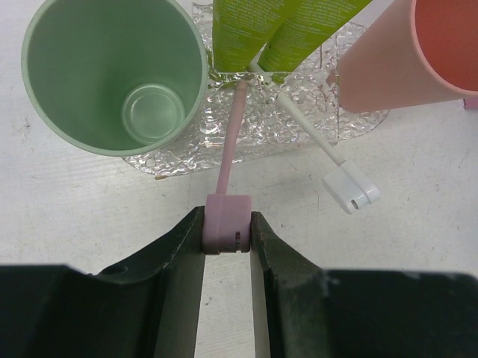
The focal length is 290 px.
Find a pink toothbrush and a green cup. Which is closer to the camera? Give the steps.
Pink toothbrush: pixel (231, 142), depth ≈ 18.0 cm
Green cup: pixel (111, 74), depth ≈ 21.5 cm
Comparison: 18.0 < 21.5
Closer: pink toothbrush
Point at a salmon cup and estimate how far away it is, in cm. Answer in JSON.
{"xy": [418, 52], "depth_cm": 16.5}
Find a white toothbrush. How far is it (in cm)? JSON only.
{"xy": [321, 142], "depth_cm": 19.0}
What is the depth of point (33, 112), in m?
0.256
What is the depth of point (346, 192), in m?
0.155
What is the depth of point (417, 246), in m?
0.320
